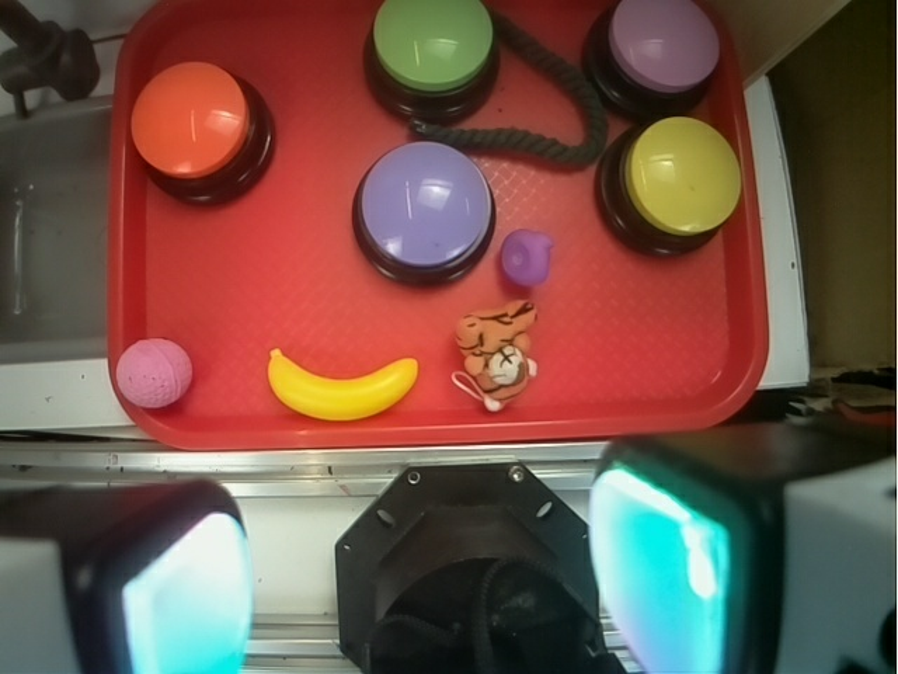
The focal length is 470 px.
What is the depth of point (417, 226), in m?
0.279
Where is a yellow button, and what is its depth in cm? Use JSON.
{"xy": [684, 174], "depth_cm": 27.5}
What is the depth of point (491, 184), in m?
0.312
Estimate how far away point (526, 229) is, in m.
0.309
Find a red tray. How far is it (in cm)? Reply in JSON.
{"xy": [282, 301], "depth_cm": 29.9}
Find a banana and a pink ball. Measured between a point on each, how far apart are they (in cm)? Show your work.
Banana: pixel (344, 389), depth ≈ 27.7 cm
Pink ball: pixel (152, 371), depth ≈ 26.6 cm
Gap in the image plane ≈ 11.3 cm
Depth gap = 27.7 - 26.6 = 1.1 cm
Distance = √(gap in the image plane² + depth gap²) = √(11.3² + 1.1²) = 11.4 cm
